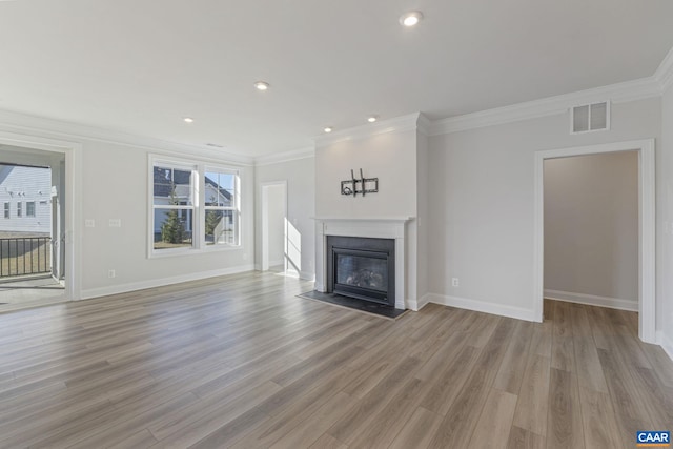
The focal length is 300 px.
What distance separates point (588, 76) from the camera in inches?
115

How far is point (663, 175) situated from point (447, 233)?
2.20m

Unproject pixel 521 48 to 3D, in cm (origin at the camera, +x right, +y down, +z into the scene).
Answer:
(153, -145, 245)

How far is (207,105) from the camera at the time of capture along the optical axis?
3715mm

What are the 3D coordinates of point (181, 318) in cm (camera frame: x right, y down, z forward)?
(-197, 119, 375)

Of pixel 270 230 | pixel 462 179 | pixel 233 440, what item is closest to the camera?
pixel 233 440

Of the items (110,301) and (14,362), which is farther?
(110,301)

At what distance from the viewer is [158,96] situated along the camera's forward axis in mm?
3424

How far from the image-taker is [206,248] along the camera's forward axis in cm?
624

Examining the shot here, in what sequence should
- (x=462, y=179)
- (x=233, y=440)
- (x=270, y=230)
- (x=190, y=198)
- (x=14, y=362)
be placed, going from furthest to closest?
(x=270, y=230), (x=190, y=198), (x=462, y=179), (x=14, y=362), (x=233, y=440)

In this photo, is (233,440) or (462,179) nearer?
(233,440)

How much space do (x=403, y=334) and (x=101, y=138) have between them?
214 inches

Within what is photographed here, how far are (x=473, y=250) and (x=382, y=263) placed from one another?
127 centimetres

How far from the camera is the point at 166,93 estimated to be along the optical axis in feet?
10.9

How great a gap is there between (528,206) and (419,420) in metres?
2.95

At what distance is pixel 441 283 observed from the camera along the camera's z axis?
171 inches

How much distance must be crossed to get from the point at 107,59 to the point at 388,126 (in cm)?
323

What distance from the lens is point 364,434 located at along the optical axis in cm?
176

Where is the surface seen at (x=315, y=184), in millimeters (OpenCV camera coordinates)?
(-358, -697, 5160)

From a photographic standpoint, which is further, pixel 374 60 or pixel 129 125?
pixel 129 125

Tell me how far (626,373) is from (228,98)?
4649 millimetres

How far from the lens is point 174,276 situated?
5711 millimetres

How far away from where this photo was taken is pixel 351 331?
333 centimetres
